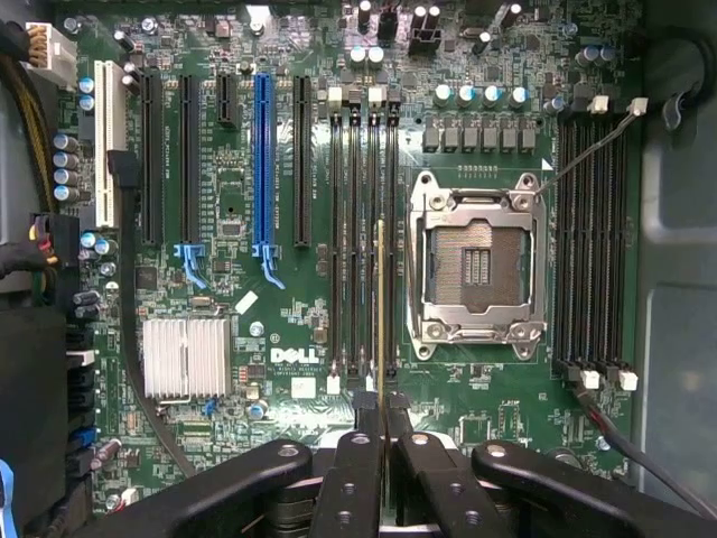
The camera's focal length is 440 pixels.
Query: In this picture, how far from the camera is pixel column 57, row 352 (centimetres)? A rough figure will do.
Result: about 21 cm
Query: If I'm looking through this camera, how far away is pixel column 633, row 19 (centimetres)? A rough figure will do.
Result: about 24 cm
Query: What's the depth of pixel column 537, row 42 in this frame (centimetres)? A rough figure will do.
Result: about 24 cm
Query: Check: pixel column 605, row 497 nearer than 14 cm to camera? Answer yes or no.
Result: yes
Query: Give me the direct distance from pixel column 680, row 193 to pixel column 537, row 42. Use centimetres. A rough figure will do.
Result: about 11 cm
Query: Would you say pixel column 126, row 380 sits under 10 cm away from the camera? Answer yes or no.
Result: no
